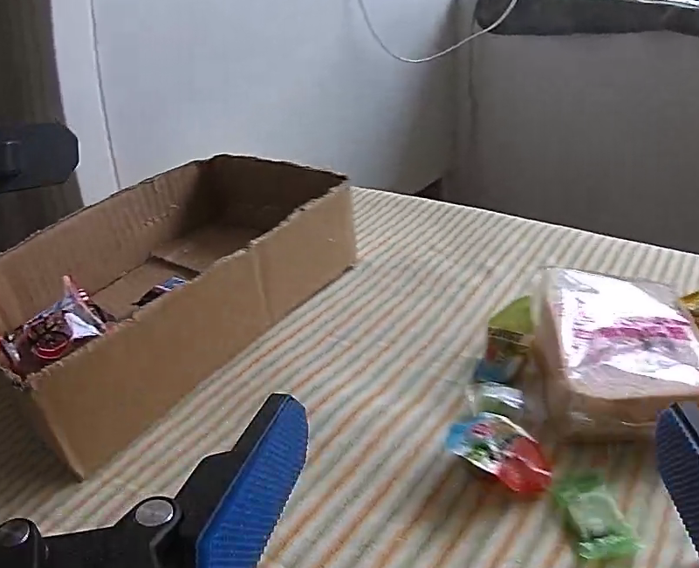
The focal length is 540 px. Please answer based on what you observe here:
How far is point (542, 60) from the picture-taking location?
0.734 metres

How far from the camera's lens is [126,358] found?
0.783ft

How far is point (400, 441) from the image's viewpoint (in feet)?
0.790

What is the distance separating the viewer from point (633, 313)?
0.244 meters

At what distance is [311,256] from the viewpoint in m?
0.343

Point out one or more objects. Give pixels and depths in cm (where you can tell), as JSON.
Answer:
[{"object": "red snack bag", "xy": [51, 327], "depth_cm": 30.9}, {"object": "box", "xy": [169, 323], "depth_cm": 25.9}, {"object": "bagged sandwich", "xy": [619, 362], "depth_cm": 21.3}, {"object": "green packet", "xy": [597, 515], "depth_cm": 18.3}, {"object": "white cable", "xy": [359, 0]}]

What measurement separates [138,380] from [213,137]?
319 millimetres

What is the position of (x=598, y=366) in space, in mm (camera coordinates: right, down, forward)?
(107, 37, 214)

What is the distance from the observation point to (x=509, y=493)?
0.206m

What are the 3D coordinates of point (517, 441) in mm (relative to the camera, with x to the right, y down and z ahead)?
(69, 68, 213)

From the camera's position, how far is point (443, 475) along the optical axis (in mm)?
220

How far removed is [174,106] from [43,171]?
1.062 ft

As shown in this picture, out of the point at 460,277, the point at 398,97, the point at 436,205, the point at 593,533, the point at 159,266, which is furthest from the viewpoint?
the point at 398,97

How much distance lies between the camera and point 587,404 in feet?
0.672

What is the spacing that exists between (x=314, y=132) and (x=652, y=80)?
481mm

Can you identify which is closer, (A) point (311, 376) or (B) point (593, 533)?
(B) point (593, 533)

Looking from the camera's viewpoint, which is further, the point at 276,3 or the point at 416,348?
the point at 276,3

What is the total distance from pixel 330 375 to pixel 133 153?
0.284 m
